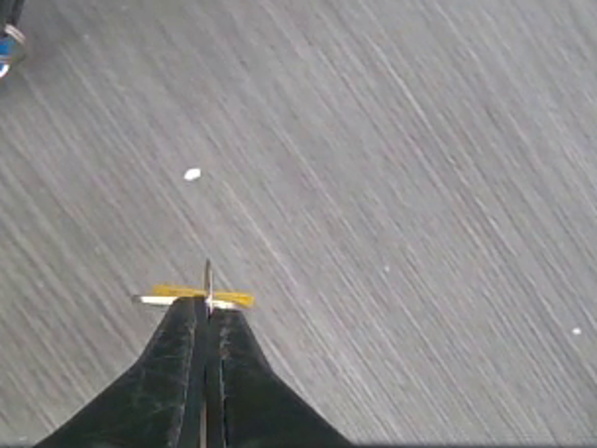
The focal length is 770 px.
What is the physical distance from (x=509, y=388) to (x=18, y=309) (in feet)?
0.619

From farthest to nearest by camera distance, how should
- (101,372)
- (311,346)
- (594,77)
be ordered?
(594,77) → (311,346) → (101,372)

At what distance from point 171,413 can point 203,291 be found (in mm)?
169

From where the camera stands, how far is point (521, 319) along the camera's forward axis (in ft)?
1.029

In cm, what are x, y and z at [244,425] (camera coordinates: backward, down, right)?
(-8.7, 2.3, -0.6)

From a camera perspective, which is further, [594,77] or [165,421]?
[594,77]

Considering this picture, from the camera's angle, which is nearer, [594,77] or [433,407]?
[433,407]

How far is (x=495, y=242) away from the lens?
312mm

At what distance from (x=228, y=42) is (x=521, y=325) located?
15.9 centimetres

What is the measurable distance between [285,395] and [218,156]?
0.178m

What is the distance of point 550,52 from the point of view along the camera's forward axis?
0.334 meters

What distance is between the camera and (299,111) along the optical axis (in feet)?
0.929

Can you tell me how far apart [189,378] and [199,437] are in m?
0.018

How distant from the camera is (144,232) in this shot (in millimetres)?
254

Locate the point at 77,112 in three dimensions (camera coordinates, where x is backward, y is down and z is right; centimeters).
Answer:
(-24.9, -3.7, -7.3)

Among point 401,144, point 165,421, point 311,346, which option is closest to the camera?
point 165,421

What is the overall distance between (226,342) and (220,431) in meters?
0.034

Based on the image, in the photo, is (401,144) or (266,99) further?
(401,144)

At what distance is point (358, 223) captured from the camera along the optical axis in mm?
288

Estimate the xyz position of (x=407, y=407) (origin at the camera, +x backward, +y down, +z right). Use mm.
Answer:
(-288, 68, 40)

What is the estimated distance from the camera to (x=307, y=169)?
0.925 feet

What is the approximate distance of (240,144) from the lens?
27.2 centimetres

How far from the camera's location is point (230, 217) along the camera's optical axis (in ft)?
0.878
